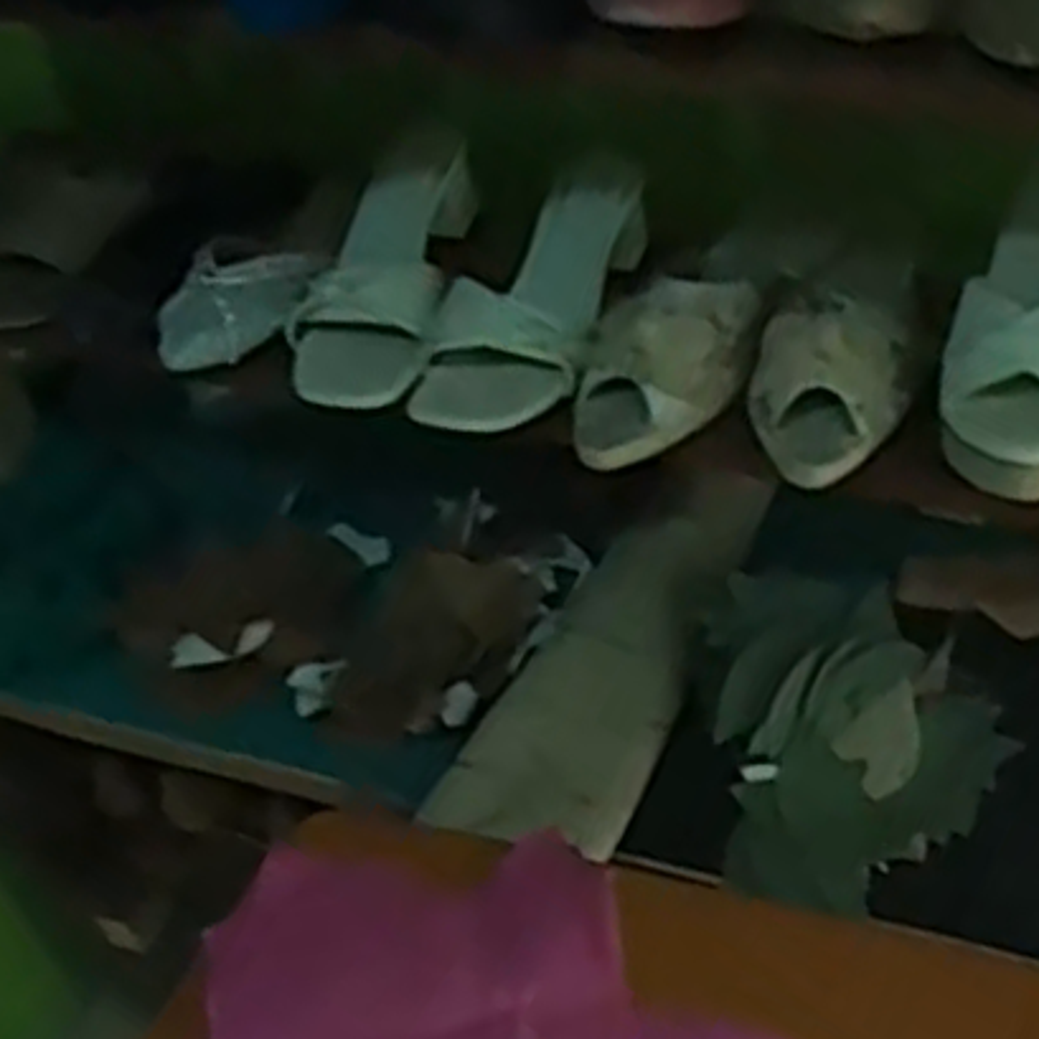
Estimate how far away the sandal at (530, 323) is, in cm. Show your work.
Opposite edges: (604, 158), (462, 432)
True span ≈ 18.7 cm
Apparent span = √((604 - 462)² + (432 - 158)²) = 309 px
Focal length ≈ 1610 px
Depth = focal length × true span / apparent span = 1610 × 18.7 / 309 = 97.4 cm
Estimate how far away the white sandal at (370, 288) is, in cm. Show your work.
Opposite edges: (429, 130), (333, 407)
True span ≈ 18.6 cm
Apparent span = √((429 - 333)² + (407 - 130)²) = 293 px
Depth = focal length × true span / apparent span = 1610 × 18.6 / 293 = 102.2 cm
